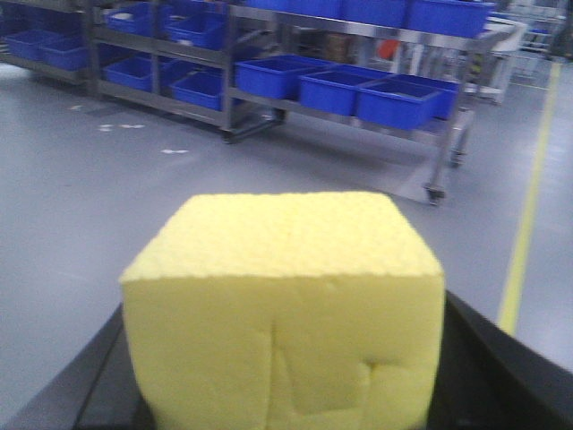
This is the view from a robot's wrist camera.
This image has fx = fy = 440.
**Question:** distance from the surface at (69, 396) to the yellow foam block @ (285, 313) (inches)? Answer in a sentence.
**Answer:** The real-world distance between the surface at (69, 396) and the yellow foam block @ (285, 313) is approximately 1.6 in.

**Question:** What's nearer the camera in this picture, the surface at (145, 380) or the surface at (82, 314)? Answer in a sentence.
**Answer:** Between the surface at (145, 380) and the surface at (82, 314), the one closer to the camera is the surface at (145, 380).

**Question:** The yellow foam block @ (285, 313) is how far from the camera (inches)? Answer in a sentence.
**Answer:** Measured from the camera, the yellow foam block @ (285, 313) is 3.0 in away.

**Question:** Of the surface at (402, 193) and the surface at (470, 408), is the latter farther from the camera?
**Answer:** no

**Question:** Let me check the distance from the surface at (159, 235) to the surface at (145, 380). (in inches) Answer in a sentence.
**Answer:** The 3D distance between the surface at (159, 235) and the surface at (145, 380) comes to 1.1 in.

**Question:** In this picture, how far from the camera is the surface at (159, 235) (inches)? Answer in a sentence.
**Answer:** The distance from the camera to the surface at (159, 235) comes out to 3.5 in.

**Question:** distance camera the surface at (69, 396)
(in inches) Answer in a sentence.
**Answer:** The camera depth at the surface at (69, 396) is 3.1 in.

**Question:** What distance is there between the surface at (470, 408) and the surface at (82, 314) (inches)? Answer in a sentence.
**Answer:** As the crow flies, the surface at (470, 408) to the surface at (82, 314) is 62.5 in.

